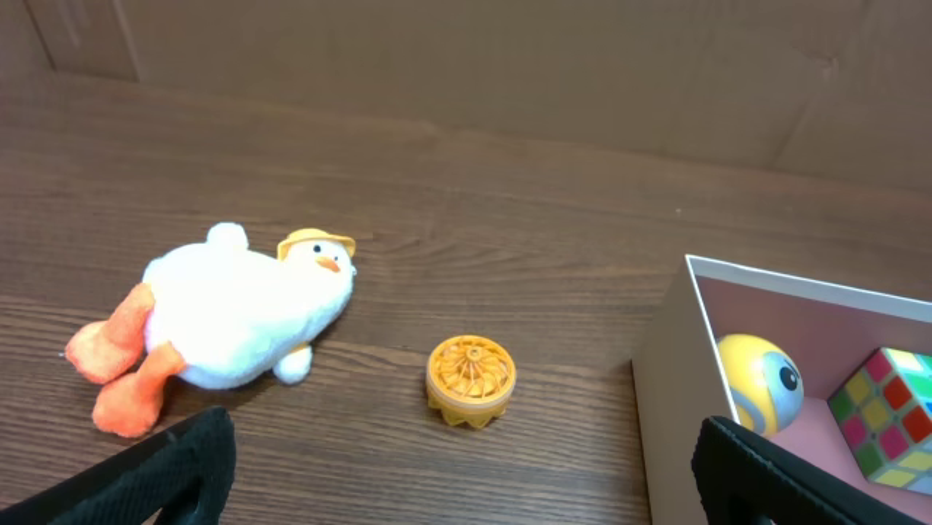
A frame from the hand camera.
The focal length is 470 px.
The duck and the small ridged orange disc: which one is nearer to the camera? The duck
How wide is the small ridged orange disc, for grasping purposes? 49 mm
From the camera, how far is the coloured puzzle cube? 270 mm
What's the distance between the coloured puzzle cube seen at (x=881, y=403) and the small ridged orange disc seen at (x=471, y=365)? 238 mm
